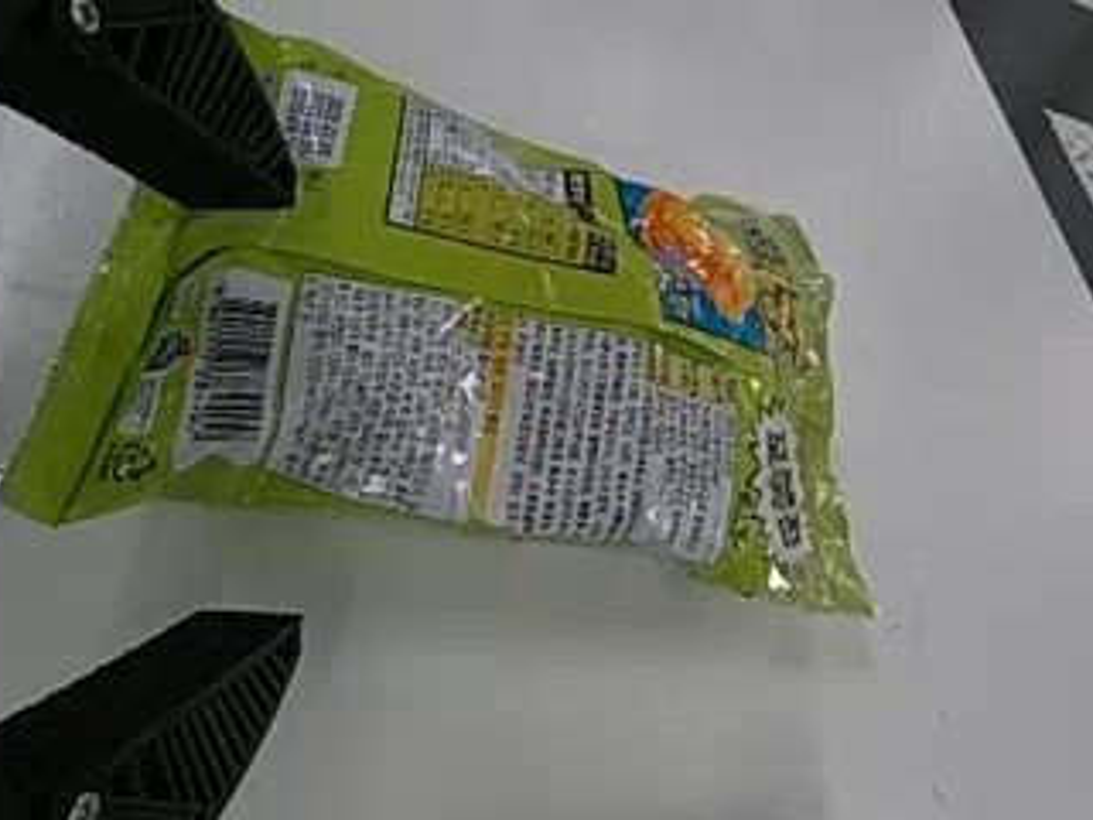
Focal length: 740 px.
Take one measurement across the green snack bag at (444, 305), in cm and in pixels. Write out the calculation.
Real size ≈ 22.8 cm
Opposite edges: (101, 267), (824, 349)
Apparent size = √((824 - 101)² + (349 - 267)²) = 728 px
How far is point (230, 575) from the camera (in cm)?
19.3
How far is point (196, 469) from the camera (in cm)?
18.3
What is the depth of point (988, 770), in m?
0.251
